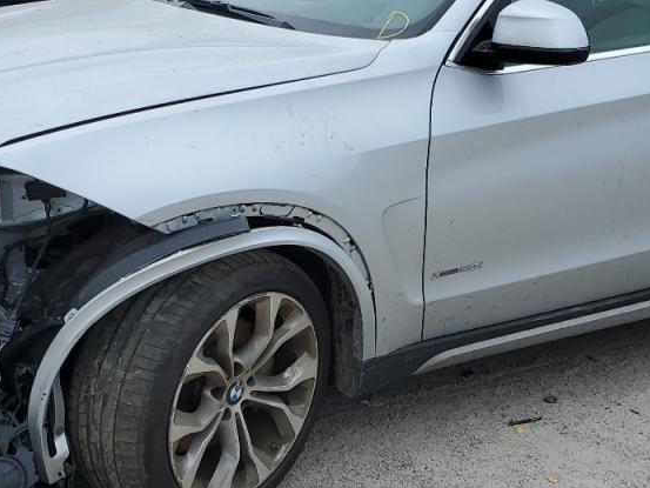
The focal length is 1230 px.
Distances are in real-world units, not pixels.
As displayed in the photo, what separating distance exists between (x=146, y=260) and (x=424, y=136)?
900mm

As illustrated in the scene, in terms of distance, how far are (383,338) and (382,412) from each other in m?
0.70

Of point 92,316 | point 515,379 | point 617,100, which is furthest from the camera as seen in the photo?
point 515,379

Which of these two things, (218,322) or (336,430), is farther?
(336,430)

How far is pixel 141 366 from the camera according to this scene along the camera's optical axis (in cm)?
307

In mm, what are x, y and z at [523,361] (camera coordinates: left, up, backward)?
(-763, -451, -4687)

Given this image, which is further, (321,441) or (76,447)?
(321,441)

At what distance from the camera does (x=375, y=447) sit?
397 cm

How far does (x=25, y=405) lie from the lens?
310cm

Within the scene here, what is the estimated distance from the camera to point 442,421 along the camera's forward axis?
416cm

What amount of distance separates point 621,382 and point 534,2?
66.7 inches

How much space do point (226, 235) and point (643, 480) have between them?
1.63 m

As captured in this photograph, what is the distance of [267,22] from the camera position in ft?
12.6

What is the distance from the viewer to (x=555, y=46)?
3.36 meters

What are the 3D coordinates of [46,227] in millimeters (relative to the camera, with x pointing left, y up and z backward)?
(708, 42, -3133)

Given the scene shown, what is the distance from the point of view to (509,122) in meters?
3.60

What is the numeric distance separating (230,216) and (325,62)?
56cm

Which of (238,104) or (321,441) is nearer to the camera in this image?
(238,104)

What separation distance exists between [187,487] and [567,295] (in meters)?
1.42

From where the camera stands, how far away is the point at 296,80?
3317mm

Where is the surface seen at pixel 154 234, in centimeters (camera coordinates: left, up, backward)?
(43, 2, -309)

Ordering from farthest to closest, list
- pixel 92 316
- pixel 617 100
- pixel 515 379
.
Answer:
pixel 515 379 → pixel 617 100 → pixel 92 316

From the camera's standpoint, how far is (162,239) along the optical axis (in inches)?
121
